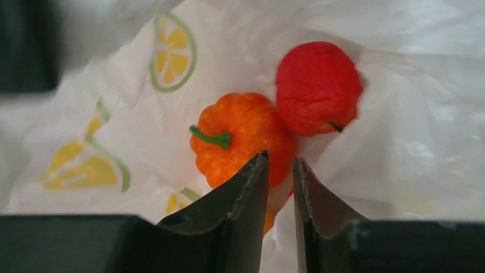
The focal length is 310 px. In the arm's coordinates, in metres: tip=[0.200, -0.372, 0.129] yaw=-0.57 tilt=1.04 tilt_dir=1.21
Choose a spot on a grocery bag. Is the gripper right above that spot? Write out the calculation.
Grocery bag: at (463, 27)
Where the gripper would land: (329, 163)
Offset right in the picture: about 0.101 m
Offset up in the picture: about 0.102 m
Picture right, in the arm's axes = (cos(yaw), sin(yaw)) = (cos(-0.57), sin(-0.57)) = (0.842, -0.540)
Picture up, in the arm's axes = (-sin(yaw), cos(yaw)) = (0.540, 0.842)
Move = offset right * picture right + offset up * picture up = 0.101 * (0.842, -0.540) + 0.102 * (0.540, 0.842) = (0.140, 0.031) m
New position = tip + move = (0.200, -0.372) + (0.140, 0.031) = (0.340, -0.341) m
Length of the move = sqrt(0.140^2 + 0.031^2) = 0.143 m
Lined up (within 0.02 m)? 0.143 >= 0.02, so no
